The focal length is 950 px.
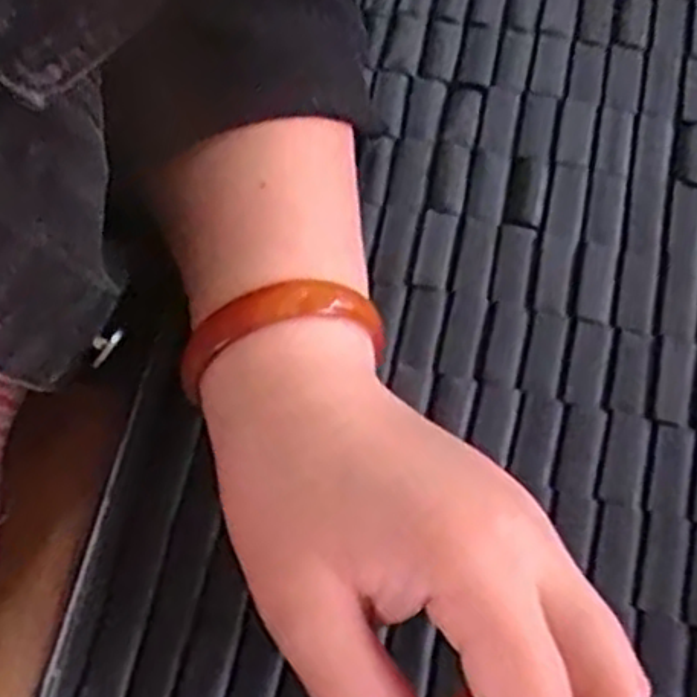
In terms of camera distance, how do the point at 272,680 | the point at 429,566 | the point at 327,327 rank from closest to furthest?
the point at 429,566
the point at 327,327
the point at 272,680

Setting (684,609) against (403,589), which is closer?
(403,589)

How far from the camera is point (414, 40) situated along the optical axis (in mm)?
397

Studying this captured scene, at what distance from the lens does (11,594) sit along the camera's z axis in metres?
0.345

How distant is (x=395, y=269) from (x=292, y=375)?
0.112 metres

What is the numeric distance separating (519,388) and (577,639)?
12.3 cm

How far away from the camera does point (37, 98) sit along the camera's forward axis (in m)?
0.204

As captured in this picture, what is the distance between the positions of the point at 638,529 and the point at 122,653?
171 millimetres

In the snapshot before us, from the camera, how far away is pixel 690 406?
0.337m

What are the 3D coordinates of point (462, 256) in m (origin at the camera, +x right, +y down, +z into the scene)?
(0.043, -0.035, 0.357)

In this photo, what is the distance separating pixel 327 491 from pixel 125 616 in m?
0.113

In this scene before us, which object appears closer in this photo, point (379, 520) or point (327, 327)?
point (379, 520)

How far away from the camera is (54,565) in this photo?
34.6cm

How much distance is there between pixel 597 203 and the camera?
36.7 cm

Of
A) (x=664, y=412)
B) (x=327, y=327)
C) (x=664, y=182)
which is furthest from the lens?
(x=664, y=182)

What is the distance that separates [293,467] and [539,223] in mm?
167

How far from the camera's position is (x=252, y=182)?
0.283m

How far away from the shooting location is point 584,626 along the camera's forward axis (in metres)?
0.232

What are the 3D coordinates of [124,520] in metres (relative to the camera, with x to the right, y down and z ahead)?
(-0.076, 0.058, 0.326)

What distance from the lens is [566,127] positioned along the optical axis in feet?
1.242

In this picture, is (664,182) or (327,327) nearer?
(327,327)

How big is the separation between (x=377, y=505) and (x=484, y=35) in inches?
9.36

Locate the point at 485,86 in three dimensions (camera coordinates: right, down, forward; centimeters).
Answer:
(5.6, -10.8, 38.6)
